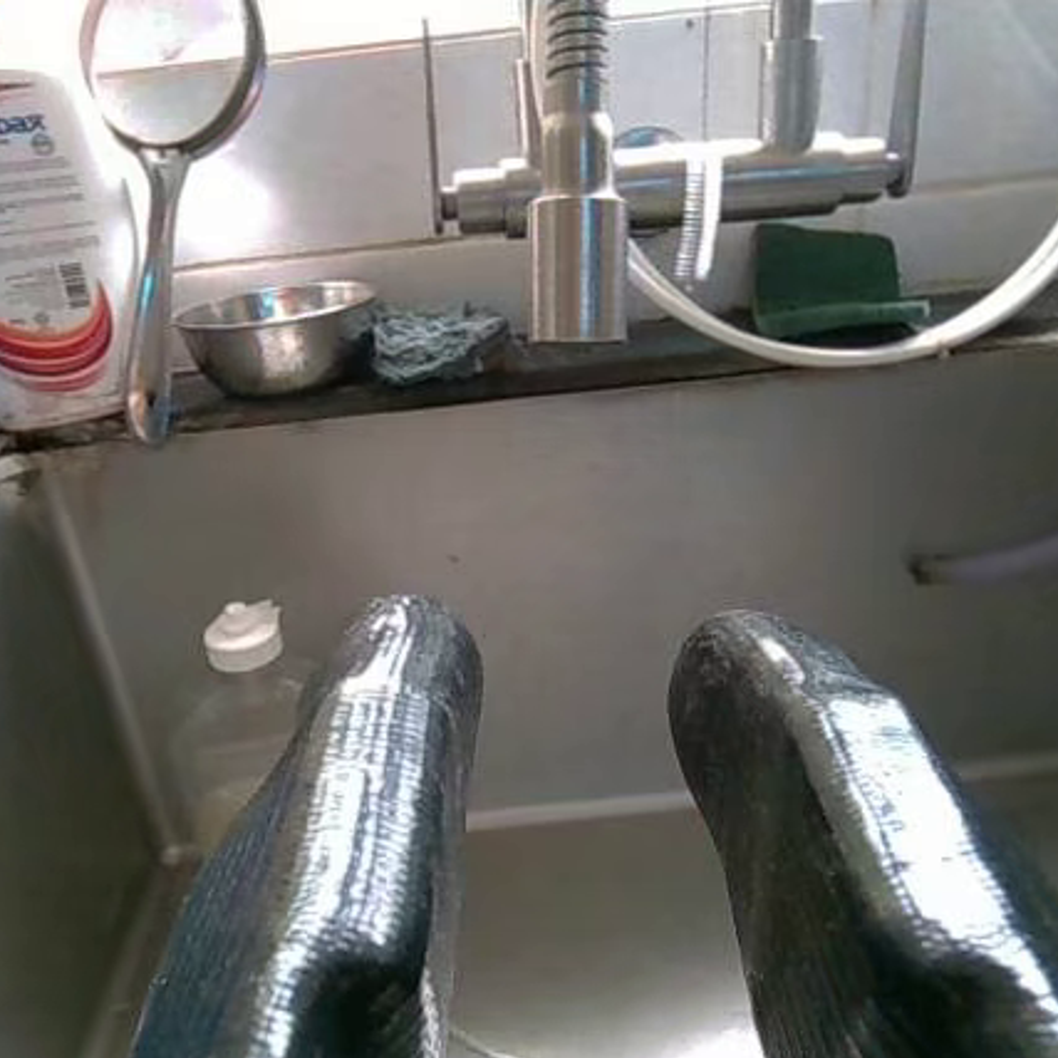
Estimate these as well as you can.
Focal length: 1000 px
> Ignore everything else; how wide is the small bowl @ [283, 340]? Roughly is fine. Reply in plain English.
It's about 7 centimeters across.
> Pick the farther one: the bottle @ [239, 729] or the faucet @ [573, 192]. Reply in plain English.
The more distant is the bottle.
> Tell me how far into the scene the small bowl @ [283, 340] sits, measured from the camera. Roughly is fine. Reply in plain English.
Its depth is about 40 centimeters.
